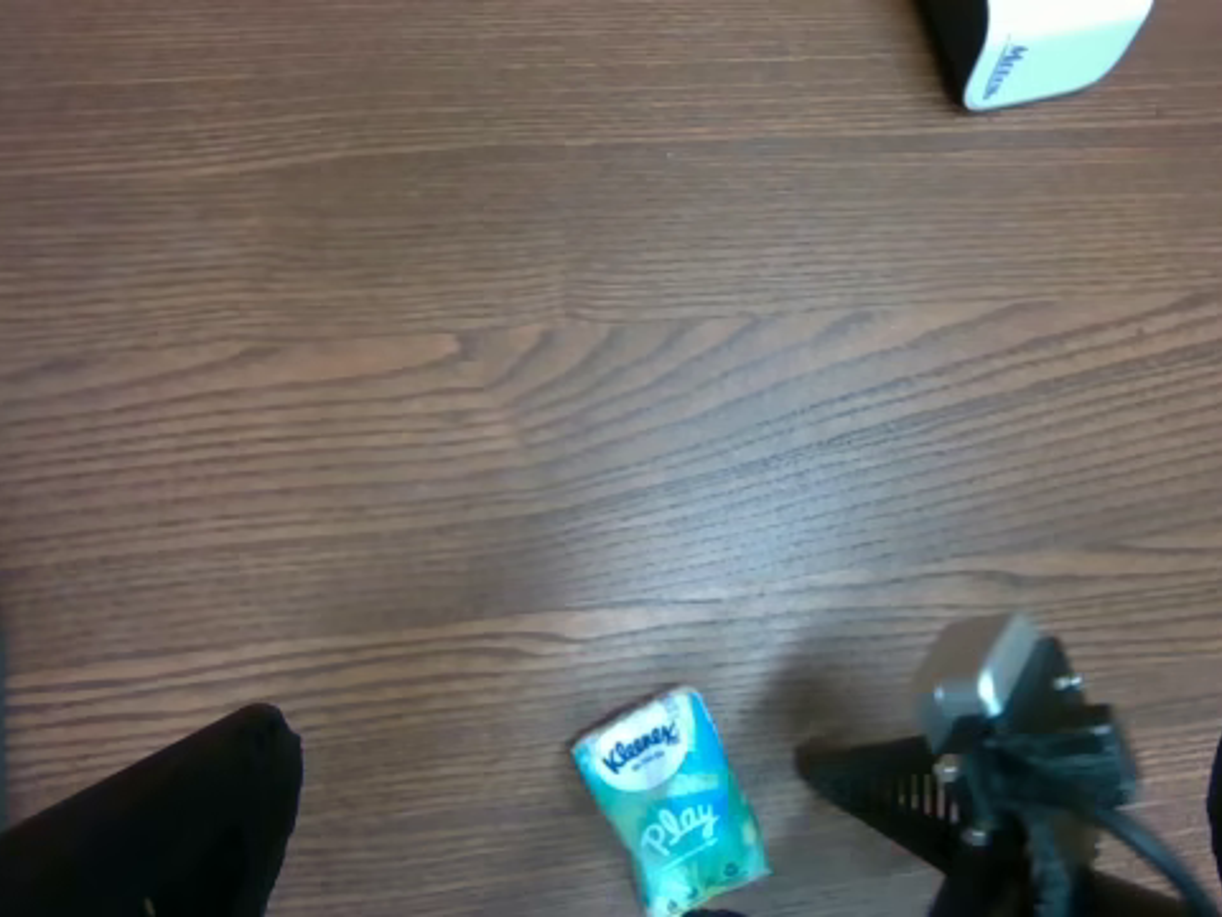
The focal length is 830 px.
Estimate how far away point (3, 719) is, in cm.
30.1
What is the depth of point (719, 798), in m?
0.303
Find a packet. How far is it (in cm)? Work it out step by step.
Location: (653, 762)
Opposite edges: (616, 830), (731, 776)
Span in pixels = √((731 - 616)² + (830 - 776)²) = 127 px
Actual span ≈ 4.6 cm
Distance from the camera = focal length × actual span / span in pixels = 830 × 4.6 / 127 = 30.1 cm
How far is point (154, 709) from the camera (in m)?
0.310
